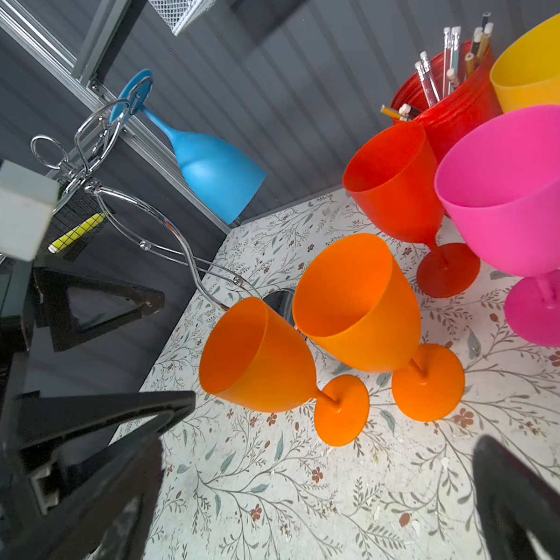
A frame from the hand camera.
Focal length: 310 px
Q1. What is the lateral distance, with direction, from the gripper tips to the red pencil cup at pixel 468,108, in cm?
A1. 15.1 cm right

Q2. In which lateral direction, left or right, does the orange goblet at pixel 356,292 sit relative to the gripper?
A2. right

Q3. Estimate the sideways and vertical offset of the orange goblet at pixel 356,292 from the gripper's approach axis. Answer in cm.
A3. 3.7 cm right, 5.0 cm down

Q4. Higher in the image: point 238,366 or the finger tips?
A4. point 238,366

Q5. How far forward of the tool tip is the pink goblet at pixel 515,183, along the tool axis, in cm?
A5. approximately 17.6 cm

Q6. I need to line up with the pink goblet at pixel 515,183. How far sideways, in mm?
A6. 152 mm right

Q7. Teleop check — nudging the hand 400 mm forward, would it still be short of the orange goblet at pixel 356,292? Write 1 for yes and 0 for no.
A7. 0

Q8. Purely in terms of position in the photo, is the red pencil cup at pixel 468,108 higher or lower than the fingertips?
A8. higher

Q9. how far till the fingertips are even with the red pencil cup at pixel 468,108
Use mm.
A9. approximately 275 mm

